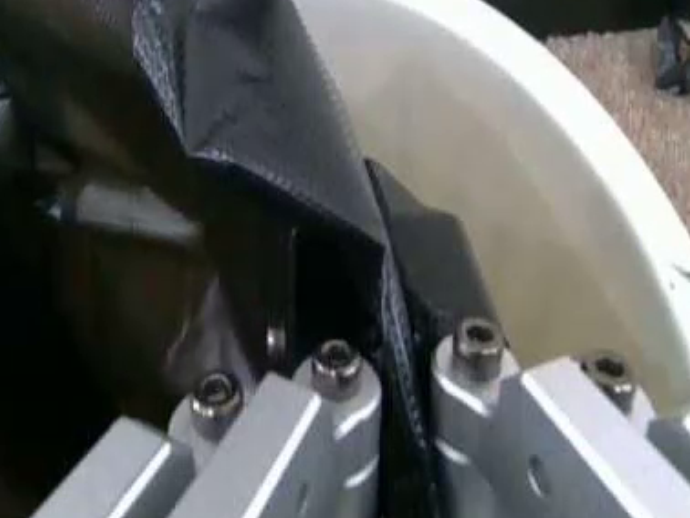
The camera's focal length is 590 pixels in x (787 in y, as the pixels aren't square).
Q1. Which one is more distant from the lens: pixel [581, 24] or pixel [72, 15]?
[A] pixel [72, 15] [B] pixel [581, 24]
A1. [B]

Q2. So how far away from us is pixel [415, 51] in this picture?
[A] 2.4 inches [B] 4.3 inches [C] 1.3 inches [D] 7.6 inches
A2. [D]

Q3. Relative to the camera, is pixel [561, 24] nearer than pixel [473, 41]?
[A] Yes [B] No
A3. [B]

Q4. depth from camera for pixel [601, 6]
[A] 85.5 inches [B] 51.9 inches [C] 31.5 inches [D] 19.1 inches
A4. [D]

